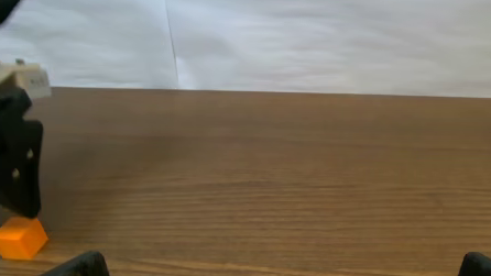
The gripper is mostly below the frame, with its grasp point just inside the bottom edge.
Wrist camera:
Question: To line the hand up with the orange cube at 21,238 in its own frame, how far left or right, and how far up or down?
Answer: 9.0in left, then 5.2in down

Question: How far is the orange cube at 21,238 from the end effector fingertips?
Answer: 12.1in

